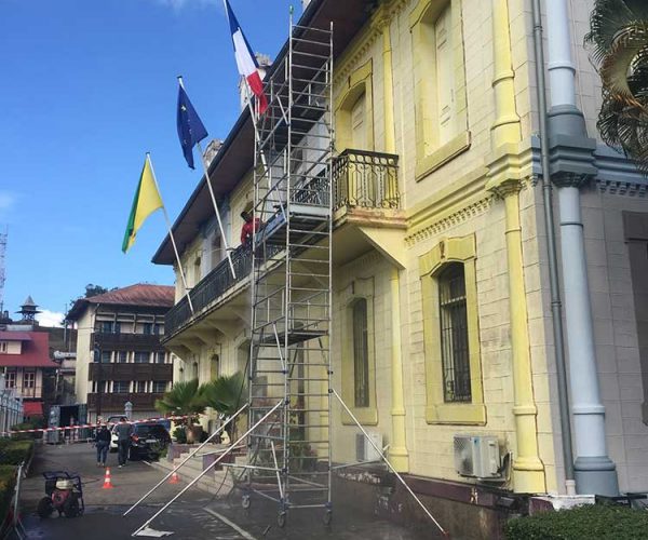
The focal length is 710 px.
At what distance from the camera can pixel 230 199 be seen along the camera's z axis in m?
24.3

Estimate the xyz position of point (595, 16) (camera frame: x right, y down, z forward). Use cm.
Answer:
(297, -277, 777)

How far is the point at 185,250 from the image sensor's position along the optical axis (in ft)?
108

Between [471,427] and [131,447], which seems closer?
[471,427]

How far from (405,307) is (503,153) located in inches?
146

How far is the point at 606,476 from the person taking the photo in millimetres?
8180

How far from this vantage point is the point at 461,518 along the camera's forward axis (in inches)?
393

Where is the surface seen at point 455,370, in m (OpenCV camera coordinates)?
(2.00, 1.54, 10.85)

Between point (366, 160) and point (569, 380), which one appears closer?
point (569, 380)

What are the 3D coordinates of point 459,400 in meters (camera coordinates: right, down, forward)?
(2.03, 1.95, 10.65)

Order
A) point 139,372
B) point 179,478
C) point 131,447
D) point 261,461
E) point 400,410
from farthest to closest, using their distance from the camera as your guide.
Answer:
point 139,372, point 131,447, point 179,478, point 261,461, point 400,410

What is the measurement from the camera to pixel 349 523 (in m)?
11.6

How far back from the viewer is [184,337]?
97.0 feet

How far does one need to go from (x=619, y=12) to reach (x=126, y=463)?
75.2 feet

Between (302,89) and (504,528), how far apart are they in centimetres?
1125

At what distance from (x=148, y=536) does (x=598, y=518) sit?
683 cm

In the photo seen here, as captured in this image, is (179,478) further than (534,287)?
Yes

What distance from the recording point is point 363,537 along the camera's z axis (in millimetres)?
10500

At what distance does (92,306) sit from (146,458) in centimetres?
3350

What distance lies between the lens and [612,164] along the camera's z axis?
9.38 metres

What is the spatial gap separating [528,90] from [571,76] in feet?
1.89

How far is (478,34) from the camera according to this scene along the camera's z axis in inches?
412

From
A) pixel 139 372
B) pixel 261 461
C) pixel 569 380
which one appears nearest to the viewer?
pixel 569 380
